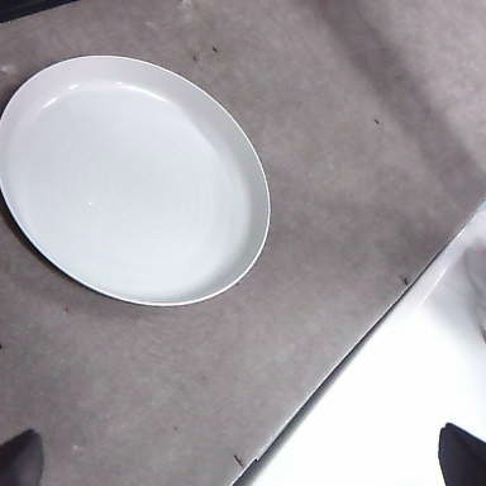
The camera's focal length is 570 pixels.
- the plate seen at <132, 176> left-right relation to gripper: Left.
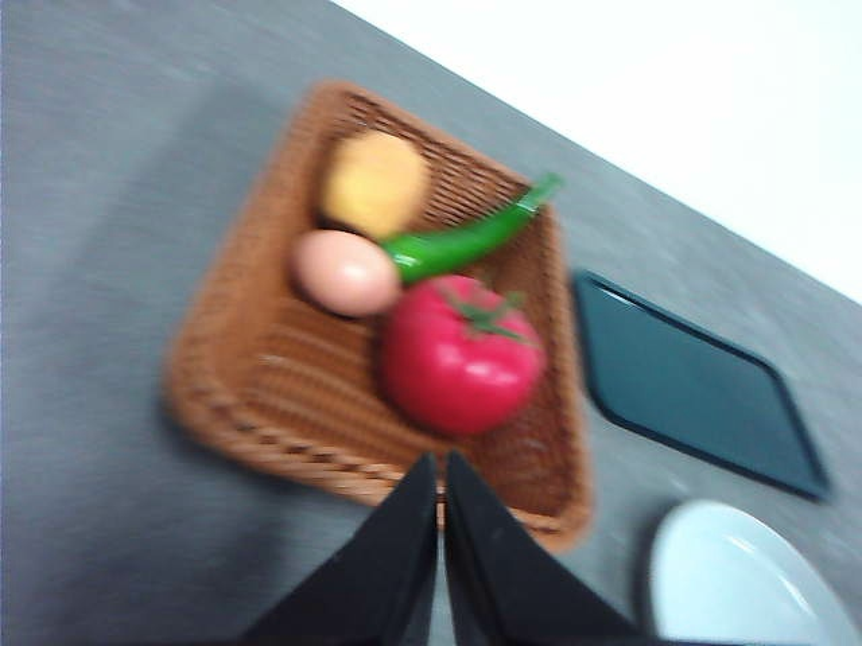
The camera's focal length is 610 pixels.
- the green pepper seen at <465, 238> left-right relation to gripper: Right.
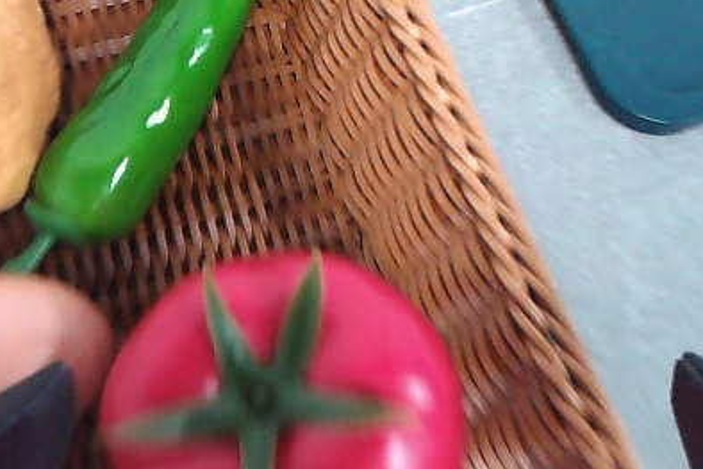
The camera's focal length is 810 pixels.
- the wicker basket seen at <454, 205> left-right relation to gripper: Right.
